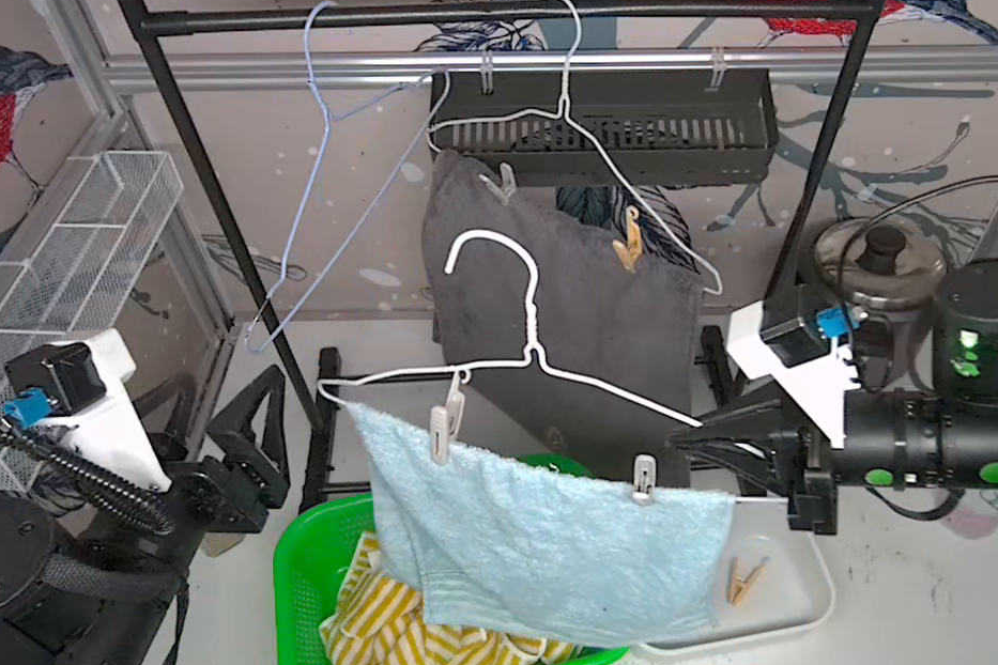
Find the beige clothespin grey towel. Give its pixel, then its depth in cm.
(507, 188), 81.7 cm
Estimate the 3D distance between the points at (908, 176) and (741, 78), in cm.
33.7
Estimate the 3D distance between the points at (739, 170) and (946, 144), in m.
0.348
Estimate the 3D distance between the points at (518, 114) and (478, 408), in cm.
47.6
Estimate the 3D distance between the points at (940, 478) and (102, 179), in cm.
93.8
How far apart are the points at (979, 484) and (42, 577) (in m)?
0.463
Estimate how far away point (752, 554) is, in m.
0.958
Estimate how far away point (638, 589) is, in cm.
65.3
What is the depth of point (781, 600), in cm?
91.4
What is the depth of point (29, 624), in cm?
33.0
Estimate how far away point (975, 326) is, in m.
0.378
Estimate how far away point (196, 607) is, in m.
0.950
